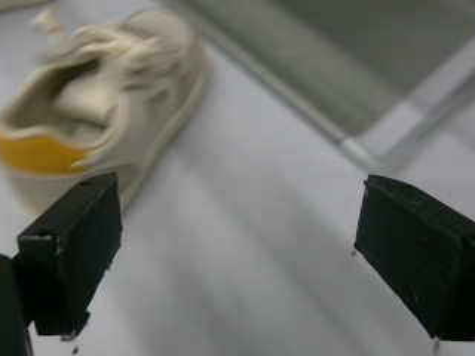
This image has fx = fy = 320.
For a two-finger grasp, how wide is the shoe at pixel column 92, row 117? A rough figure will do. around 7 cm
Camera distance of the shoe at pixel column 92, row 117? A rough figure will do. around 17 cm
